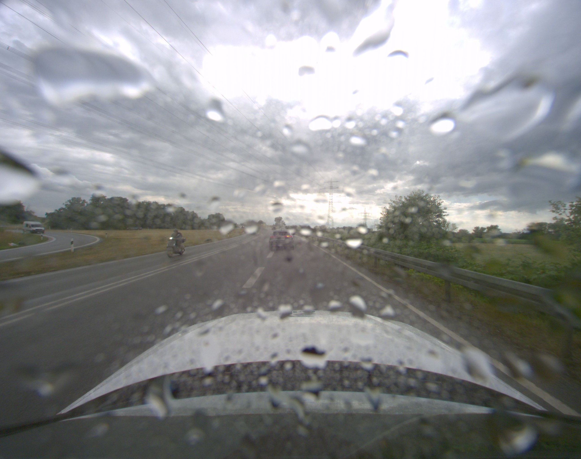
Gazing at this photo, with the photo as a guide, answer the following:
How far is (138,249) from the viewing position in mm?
19499

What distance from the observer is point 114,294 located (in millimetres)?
5559

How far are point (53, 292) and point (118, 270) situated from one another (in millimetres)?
2948

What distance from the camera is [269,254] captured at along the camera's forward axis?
1407 centimetres

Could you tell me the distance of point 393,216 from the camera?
1466 cm

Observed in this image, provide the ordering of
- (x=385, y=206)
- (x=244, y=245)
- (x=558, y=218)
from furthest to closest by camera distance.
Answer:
(x=244, y=245) → (x=385, y=206) → (x=558, y=218)

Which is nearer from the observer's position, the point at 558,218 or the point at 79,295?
the point at 79,295

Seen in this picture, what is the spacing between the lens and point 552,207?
6.97m

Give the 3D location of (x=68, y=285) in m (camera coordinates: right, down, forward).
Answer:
(-6.64, 1.67, 6.40)

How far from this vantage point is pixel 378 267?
331 inches

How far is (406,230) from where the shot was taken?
15.4 m

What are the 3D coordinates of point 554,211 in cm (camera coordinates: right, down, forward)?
(846, -54, 709)

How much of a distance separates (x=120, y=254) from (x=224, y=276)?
12997mm

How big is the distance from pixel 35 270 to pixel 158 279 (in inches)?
294

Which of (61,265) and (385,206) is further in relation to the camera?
(385,206)

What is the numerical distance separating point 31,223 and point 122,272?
69.9 metres

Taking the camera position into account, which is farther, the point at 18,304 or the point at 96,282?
the point at 96,282

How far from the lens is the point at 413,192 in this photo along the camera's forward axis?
642 inches

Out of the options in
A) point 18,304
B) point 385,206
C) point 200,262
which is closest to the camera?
point 18,304

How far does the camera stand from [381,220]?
53.0 ft

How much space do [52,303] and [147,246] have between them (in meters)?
21.0

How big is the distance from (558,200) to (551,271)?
10.1ft

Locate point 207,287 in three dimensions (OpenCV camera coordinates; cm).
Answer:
(-236, 158, 588)
